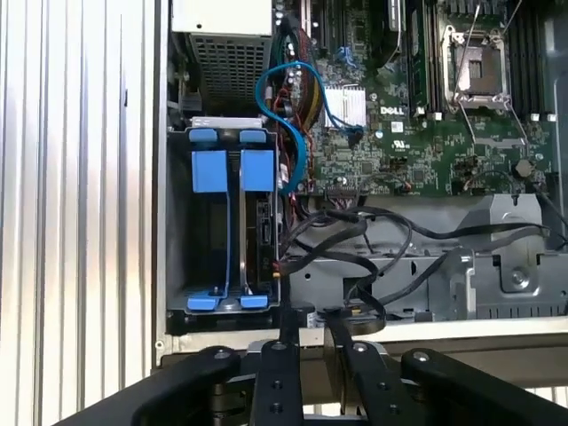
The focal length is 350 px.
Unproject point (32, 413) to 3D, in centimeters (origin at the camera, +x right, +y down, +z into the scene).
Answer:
(-23.9, 18.6, 33.2)

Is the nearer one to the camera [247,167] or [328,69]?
[247,167]

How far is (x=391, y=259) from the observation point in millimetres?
289

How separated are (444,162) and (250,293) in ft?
0.910

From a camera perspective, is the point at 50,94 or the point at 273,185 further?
the point at 50,94

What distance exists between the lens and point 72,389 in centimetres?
33.7

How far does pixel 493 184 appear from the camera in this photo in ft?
1.267

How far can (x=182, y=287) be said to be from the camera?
274mm

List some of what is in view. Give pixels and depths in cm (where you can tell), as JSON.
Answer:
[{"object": "blue cable", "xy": [297, 133]}, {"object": "disk", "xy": [258, 171], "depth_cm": 22.2}]

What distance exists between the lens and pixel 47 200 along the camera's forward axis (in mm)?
347

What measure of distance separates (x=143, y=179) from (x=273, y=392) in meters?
0.322

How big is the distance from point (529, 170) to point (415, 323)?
11.16 inches

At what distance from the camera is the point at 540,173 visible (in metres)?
0.393

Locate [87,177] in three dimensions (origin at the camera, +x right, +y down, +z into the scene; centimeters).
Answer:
(-19.9, -4.1, 35.5)

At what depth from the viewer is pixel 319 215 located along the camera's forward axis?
353 mm

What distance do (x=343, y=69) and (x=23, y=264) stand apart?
0.379 metres

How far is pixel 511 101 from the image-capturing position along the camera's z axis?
391mm

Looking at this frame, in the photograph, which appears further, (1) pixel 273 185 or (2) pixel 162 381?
(1) pixel 273 185
